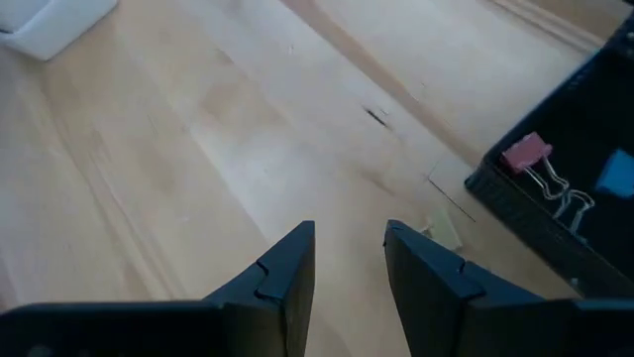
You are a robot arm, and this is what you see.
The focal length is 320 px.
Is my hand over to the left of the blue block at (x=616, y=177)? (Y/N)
Y.
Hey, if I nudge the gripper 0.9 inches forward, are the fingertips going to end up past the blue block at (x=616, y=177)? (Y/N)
Y.
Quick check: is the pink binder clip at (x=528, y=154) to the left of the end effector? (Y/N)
N.
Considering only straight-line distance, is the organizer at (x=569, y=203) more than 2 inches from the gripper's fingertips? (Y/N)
Y.
